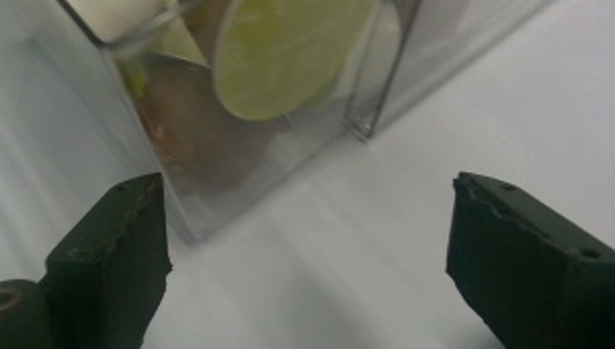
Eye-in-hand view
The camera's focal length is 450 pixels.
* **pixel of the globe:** Globe not visible.
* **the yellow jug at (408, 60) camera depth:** Not in view.
* **green lid in frame:** 1.
